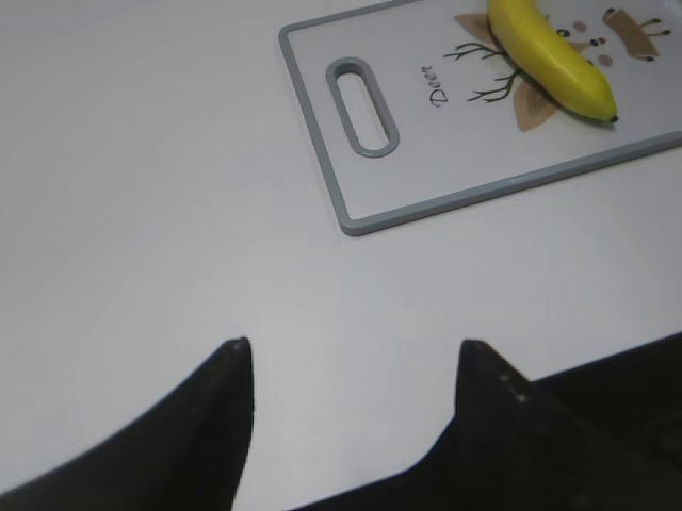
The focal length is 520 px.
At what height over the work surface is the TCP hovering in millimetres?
about 209 mm

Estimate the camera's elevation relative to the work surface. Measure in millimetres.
about 330 mm

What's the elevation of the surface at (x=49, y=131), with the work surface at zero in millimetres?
about 0 mm

